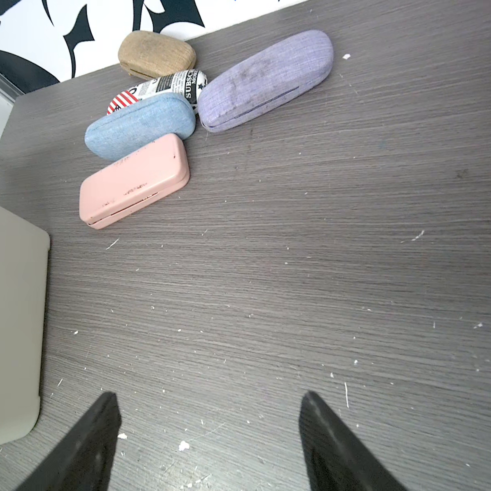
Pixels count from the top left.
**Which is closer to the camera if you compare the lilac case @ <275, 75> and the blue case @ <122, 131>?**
The lilac case is in front.

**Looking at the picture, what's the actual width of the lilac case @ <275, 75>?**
Just about 6.1 cm.

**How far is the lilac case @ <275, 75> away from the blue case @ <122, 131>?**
Around 19.9 cm.

